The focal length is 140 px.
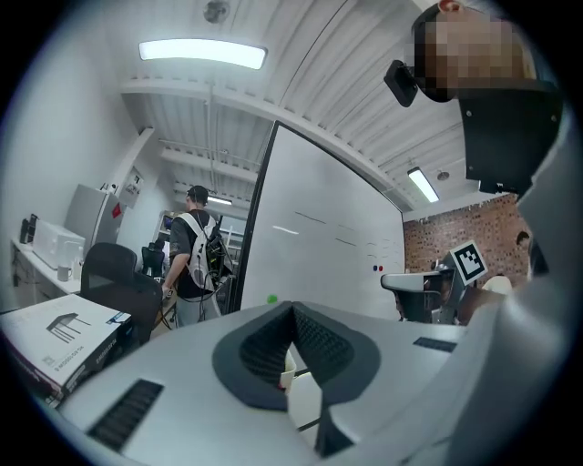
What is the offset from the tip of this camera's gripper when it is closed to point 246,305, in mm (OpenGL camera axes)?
(-126, -135, -212)

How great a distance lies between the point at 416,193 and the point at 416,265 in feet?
5.73

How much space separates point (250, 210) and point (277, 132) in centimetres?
35.3

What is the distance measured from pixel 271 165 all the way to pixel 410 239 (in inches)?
156.62

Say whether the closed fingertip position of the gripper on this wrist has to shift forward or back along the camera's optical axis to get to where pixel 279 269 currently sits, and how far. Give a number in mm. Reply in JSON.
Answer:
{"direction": "forward", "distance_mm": 277}

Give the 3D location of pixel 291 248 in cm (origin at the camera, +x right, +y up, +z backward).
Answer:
(-0.3, -4.8, -41.9)

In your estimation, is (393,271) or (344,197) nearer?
(344,197)

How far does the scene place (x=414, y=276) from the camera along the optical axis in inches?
7.73

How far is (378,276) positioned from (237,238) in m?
4.18

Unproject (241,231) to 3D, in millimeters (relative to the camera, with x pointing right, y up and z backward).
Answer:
(-1656, 32, -4384)

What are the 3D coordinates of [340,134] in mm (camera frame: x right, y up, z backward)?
(712, 1459, -1719)

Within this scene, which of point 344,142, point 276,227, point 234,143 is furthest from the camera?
point 234,143

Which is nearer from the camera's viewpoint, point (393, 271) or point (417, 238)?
point (393, 271)

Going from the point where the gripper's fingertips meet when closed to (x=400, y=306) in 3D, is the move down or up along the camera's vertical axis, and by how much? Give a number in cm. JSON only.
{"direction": "down", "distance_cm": 9.5}

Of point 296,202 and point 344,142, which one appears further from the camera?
point 344,142

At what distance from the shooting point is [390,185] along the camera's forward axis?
2.35 metres

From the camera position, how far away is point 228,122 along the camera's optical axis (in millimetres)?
1640

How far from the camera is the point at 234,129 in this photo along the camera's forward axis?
178.0 centimetres

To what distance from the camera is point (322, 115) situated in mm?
1463

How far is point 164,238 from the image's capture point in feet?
10.09

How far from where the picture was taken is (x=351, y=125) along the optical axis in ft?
5.02

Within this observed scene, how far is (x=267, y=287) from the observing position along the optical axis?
36.0 centimetres

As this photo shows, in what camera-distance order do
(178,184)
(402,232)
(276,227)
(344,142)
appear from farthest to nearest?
(178,184) → (344,142) → (402,232) → (276,227)

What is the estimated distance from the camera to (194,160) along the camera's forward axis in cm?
234.0

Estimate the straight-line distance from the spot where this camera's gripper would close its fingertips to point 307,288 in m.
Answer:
0.34

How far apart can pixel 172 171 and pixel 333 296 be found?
4.65 metres

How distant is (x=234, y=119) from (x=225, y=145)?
2.087 feet
